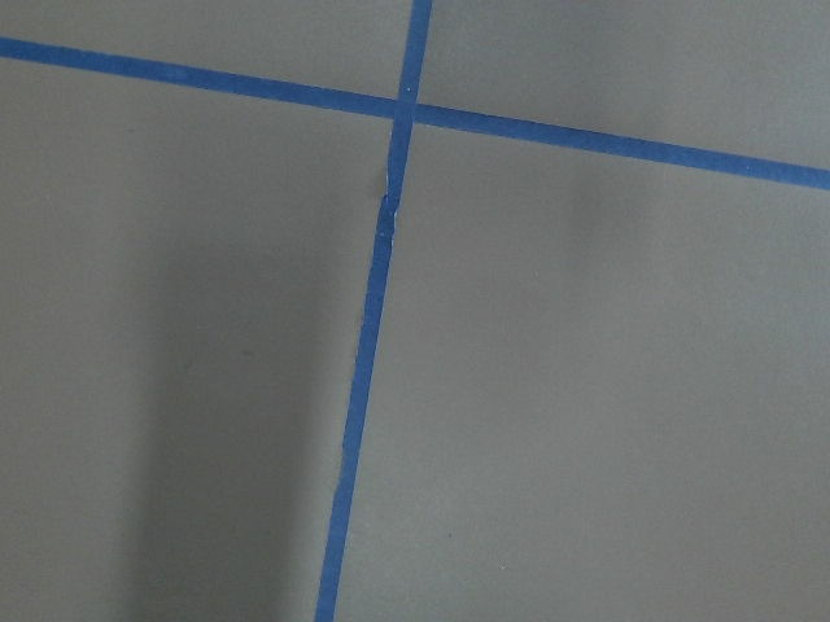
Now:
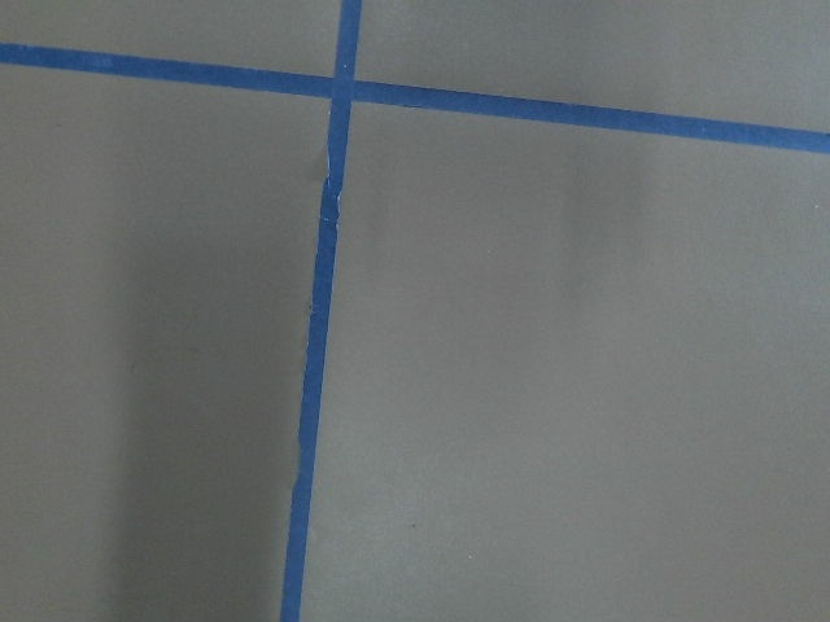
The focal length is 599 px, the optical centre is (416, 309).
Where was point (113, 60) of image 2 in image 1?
[186, 72]
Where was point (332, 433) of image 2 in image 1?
[376, 441]
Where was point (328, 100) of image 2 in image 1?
[390, 121]
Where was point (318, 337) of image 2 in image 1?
[367, 347]
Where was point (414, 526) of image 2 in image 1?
[450, 536]
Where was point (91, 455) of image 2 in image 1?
[141, 451]
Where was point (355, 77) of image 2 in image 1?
[418, 100]
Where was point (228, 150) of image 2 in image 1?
[292, 164]
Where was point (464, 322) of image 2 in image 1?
[509, 339]
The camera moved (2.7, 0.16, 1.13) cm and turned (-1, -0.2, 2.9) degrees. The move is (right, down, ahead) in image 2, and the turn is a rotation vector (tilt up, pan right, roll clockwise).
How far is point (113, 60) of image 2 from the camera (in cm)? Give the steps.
In image 1: (186, 72)
Lens distortion: small
Corrected for the turn = (186, 72) rotated by (1, 0.2, -2.9) degrees = (175, 72)
Shift in x = 175 - 113 = 62 px
Pixels from centre = 175 - 416 = -241 px
Depth = (focal length × move right - pixels from centre × move ahead) / shift = (599 × 2.7 - (-241) × 1.13) / 62 = (1617.3 - (-272.33)) / 62 = 1889.63 / 62 = 30.5 cm
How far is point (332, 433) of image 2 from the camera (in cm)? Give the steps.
In image 1: (376, 441)
Lens distortion: small
Corrected for the turn = (376, 441) rotated by (1, 0.2, -2.9) degrees = (385, 432)
Shift in x = 385 - 332 = 53 px
Pixels from centre = 385 - 416 = -31 px
Depth = (focal length × move right - pixels from centre × move ahead) / shift = (599 × 2.7 - (-31) × 1.13) / 53 = (1617.3 - (-35.03)) / 53 = 1652.33 / 53 = 31.2 cm
